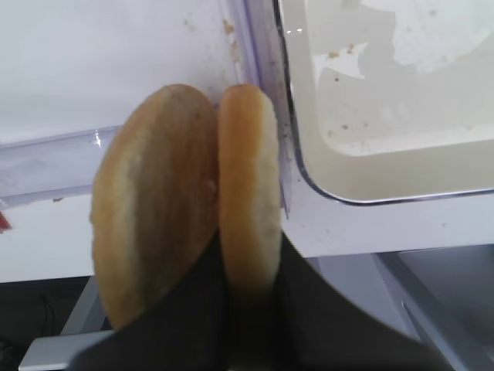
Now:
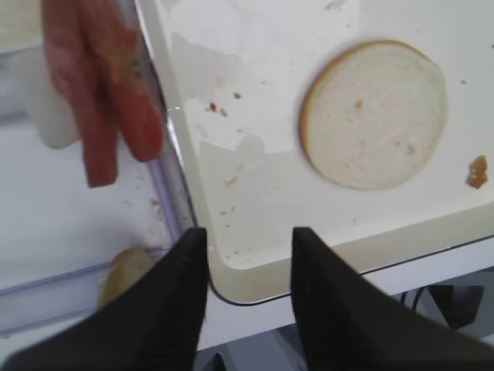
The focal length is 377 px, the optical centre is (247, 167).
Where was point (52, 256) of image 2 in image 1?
[97, 98]
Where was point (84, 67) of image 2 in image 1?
out of view
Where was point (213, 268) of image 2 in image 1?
[308, 145]
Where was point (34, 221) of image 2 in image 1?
[70, 42]
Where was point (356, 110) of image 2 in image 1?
out of view
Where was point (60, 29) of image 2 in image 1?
out of view
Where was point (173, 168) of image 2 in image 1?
out of view
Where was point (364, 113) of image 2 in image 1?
out of view
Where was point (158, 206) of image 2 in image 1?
[234, 35]
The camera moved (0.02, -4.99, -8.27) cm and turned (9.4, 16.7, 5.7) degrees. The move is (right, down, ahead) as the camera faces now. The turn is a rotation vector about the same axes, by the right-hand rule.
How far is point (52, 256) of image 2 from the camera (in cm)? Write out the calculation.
Match in image 1: (97, 98)
Lens distortion: small
Corrected for the turn = (97, 98) rotated by (-9.4, -16.7, -5.7) degrees = (-52, 178)
Disparity in x = -52 - 52 = -104 px
Pixels from centre = -52 - 247 = -299 px
Depth = (focal length × move right - pixels from centre × move ahead) / disparity = (377 × 0.02 - (-299) × (-8.27)) / (-104) = (7.54 - 2472.73) / (-104) = -2465.19 / (-104) = 23.7 cm
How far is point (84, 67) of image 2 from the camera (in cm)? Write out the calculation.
Match in image 1: out of view, so can't triangulate
Estimated depth ≈ 15.3 cm
